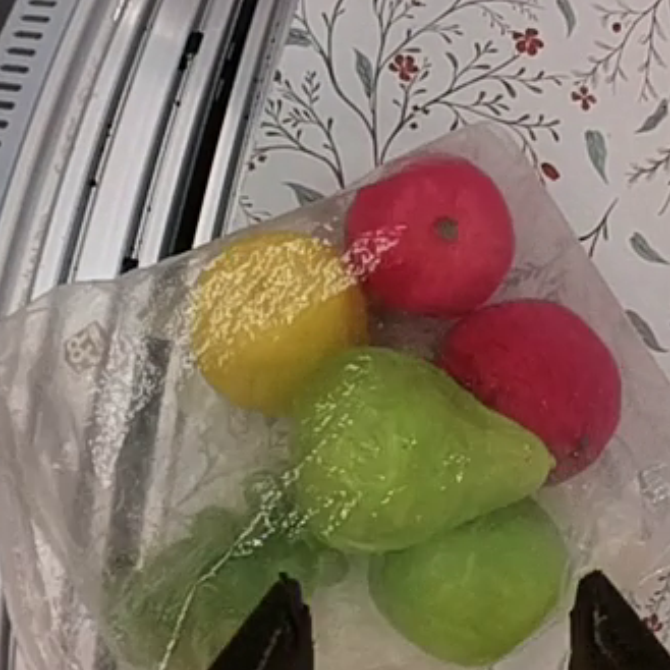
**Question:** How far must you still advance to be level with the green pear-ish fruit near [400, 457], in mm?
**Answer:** Approx. 108 millimetres

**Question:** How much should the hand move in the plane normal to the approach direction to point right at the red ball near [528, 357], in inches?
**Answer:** Right by 1.4 inches / down by 2.3 inches

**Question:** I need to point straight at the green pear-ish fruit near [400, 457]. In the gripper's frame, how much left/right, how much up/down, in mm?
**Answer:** Left by 10 millimetres / down by 67 millimetres

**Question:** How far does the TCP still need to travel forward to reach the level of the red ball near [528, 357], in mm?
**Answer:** Approx. 151 millimetres

